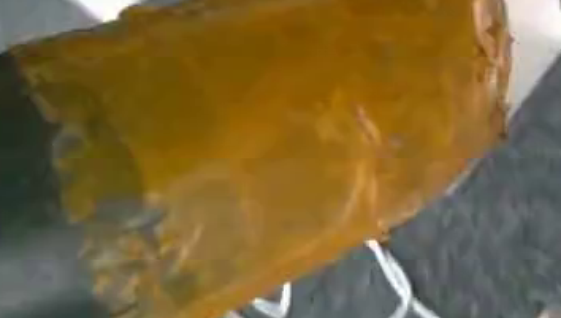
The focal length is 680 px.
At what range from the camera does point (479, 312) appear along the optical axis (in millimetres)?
707

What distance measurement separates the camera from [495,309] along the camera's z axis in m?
0.706

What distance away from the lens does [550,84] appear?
2.926 ft

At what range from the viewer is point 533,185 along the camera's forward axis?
792 millimetres
